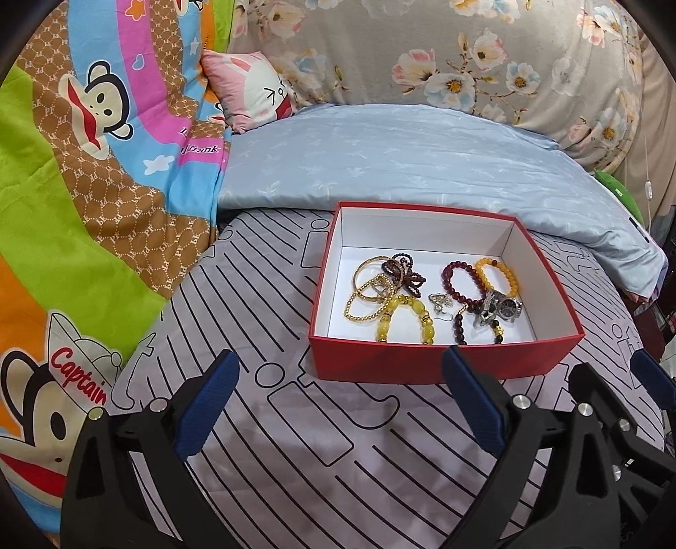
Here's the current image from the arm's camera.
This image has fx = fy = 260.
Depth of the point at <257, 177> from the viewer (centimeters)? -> Looks like 42.6 cm.
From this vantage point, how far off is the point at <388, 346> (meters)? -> About 0.154 m from the camera.
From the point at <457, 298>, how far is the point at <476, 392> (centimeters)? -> roughly 19.9 cm
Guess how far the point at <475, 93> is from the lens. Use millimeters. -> Somewhere near 782 mm.
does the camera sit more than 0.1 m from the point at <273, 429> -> Yes
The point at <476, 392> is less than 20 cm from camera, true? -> Yes
